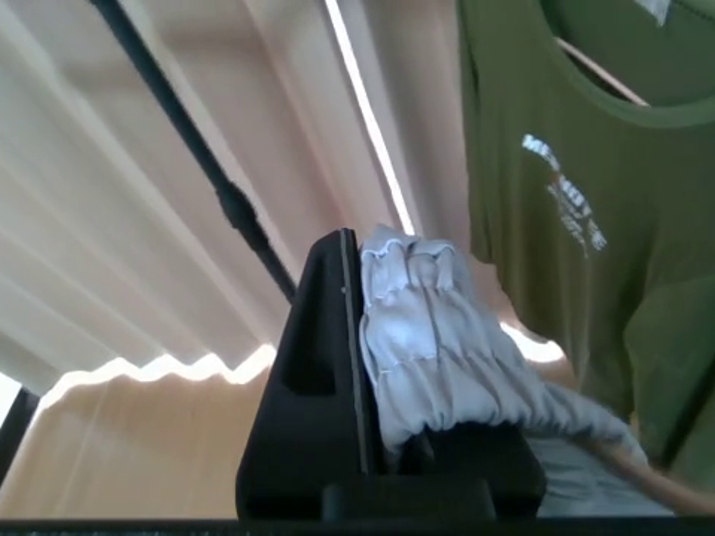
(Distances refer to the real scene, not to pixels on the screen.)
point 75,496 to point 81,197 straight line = 964 mm
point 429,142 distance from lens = 736 mm
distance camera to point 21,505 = 1326 mm
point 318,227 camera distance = 865 mm
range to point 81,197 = 815 mm
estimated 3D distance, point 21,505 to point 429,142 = 1526 mm
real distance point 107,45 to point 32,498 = 1378 mm
